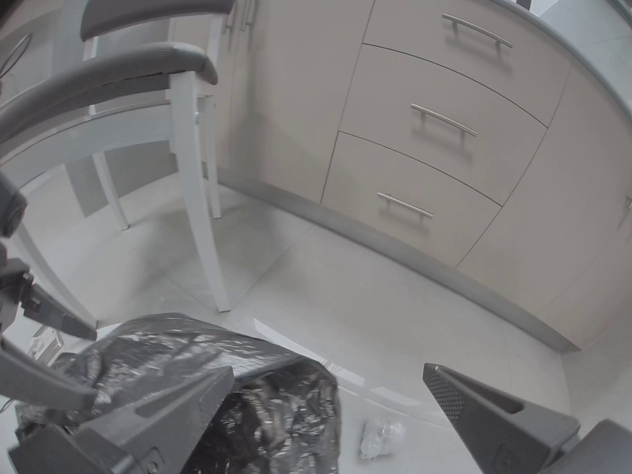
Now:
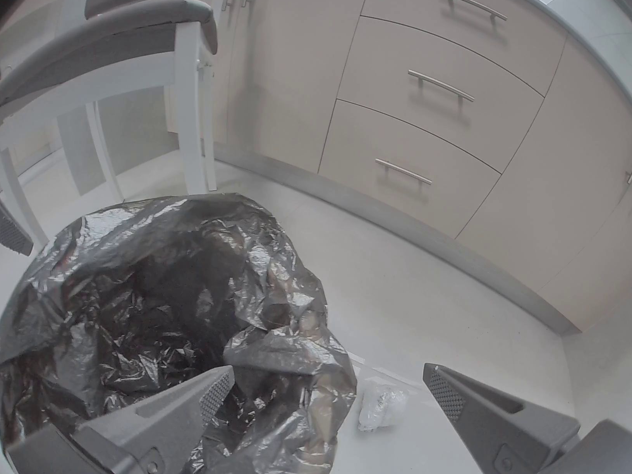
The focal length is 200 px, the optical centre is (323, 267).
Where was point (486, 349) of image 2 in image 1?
[483, 374]
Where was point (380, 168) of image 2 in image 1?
[382, 201]
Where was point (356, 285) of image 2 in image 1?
[359, 318]
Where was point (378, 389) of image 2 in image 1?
[378, 422]
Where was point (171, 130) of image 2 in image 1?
[174, 153]
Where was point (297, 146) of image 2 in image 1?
[301, 177]
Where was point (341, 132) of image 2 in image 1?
[344, 165]
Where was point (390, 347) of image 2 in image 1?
[390, 379]
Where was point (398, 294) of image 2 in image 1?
[399, 325]
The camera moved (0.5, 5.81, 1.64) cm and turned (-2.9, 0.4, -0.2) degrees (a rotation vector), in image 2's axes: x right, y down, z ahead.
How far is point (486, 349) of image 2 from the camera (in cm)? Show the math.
In image 1: (483, 374)
Lens distortion: too large to triangulate
Depth by eye ~ 41.8 cm
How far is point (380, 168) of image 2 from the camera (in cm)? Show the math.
In image 1: (382, 201)
Lens distortion: too large to triangulate
Depth by eye ~ 48.7 cm
